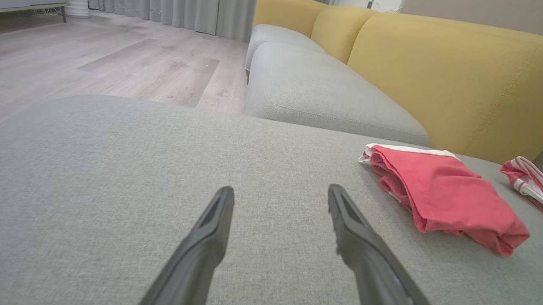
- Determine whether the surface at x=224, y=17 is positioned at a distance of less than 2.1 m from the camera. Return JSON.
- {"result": false}
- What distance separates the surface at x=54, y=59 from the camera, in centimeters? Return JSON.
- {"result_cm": 151.6}
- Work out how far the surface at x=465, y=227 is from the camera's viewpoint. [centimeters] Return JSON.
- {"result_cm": 23.1}
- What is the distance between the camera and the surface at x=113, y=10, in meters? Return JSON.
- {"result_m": 3.361}
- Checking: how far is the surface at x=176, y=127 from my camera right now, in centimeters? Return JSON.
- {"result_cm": 36.2}
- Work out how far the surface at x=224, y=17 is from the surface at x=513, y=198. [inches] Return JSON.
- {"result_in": 150.3}
